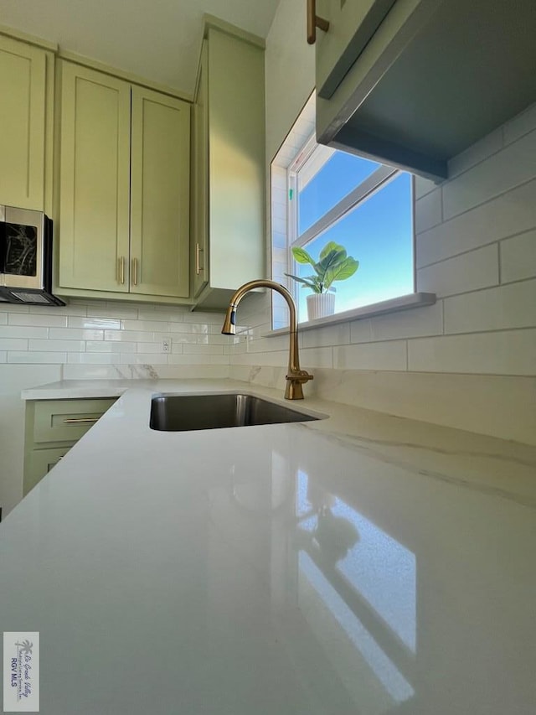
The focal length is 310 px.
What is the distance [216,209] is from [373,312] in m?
1.14

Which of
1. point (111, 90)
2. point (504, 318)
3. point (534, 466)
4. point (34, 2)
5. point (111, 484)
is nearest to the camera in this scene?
point (111, 484)

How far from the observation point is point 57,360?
1.95 meters

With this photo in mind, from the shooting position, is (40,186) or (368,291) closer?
(368,291)

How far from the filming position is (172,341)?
2.25 m

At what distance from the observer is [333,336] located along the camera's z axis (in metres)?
1.08

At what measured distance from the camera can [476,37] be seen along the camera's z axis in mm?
425

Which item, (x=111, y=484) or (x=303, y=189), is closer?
(x=111, y=484)

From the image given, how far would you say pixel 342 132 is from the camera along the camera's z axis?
60 centimetres

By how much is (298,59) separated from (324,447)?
5.52ft

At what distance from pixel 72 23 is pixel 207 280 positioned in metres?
1.50

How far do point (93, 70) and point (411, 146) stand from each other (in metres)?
2.16

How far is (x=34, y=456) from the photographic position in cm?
142

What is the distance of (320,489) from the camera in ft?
1.14

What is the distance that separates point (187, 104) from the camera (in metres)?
2.02

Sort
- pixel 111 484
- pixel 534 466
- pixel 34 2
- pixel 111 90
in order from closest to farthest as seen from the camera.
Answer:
pixel 111 484 < pixel 534 466 < pixel 34 2 < pixel 111 90

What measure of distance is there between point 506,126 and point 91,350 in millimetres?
2205

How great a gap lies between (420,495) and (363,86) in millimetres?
572

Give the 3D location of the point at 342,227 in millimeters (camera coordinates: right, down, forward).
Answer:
(320, -554, 1315)

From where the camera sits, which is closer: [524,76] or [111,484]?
[111,484]

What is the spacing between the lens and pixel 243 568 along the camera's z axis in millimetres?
211

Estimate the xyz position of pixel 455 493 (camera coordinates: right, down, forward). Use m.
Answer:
(0.21, 0.15, 0.34)

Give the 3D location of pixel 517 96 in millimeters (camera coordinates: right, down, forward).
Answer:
(418, -435, 516)
